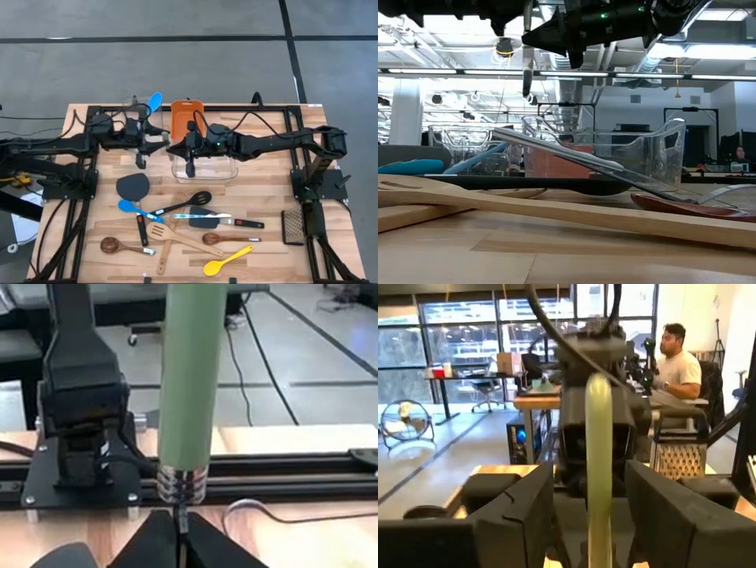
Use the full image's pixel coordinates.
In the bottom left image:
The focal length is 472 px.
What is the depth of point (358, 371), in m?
3.226
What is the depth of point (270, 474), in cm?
55.7
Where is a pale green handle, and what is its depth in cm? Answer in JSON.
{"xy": [191, 333], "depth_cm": 8.2}
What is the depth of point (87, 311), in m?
0.451
